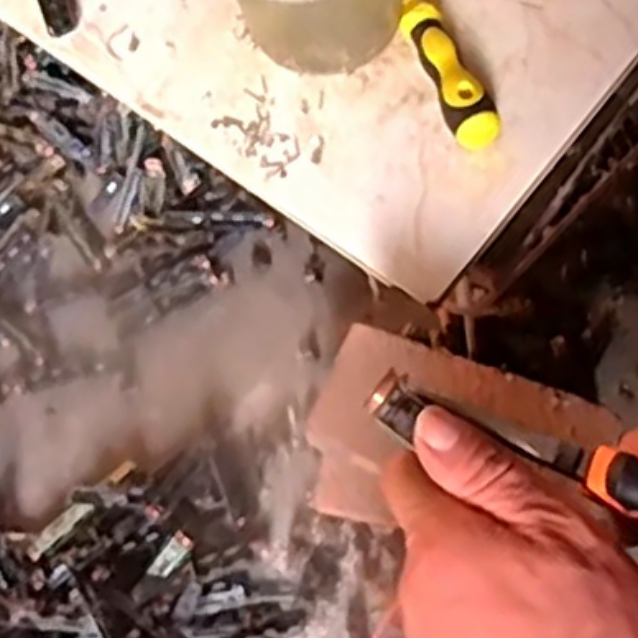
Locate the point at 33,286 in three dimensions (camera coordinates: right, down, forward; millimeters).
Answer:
(-261, -32, 943)

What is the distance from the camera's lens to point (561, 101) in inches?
16.73

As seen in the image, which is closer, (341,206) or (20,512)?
(341,206)

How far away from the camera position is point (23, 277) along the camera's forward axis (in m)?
0.945

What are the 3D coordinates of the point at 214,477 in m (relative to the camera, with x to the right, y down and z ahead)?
(-0.085, 0.131, 0.851)

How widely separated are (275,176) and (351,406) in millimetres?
359

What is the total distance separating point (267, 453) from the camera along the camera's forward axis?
2.796 feet

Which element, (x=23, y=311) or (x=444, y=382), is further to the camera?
(x=23, y=311)

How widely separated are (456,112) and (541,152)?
0.042 m

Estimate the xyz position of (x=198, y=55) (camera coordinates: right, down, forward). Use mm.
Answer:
(-57, -126, 468)

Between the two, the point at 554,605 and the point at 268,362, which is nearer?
the point at 554,605

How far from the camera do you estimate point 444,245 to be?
1.332 feet

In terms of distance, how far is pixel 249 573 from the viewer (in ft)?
2.671

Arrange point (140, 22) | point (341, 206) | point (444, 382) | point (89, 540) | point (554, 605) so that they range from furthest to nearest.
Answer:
point (89, 540) > point (444, 382) > point (140, 22) > point (341, 206) > point (554, 605)

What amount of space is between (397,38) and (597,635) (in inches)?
10.92

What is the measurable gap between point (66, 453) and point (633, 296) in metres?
0.514

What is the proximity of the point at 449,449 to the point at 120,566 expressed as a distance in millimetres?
557

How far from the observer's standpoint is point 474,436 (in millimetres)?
320

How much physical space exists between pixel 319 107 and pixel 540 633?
0.821 feet

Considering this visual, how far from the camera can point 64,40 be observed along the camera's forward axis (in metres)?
0.482

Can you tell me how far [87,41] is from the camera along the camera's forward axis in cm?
48.0

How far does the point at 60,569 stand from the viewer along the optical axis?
81.9 cm

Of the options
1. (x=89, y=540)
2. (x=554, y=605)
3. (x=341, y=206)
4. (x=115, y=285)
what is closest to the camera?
(x=554, y=605)
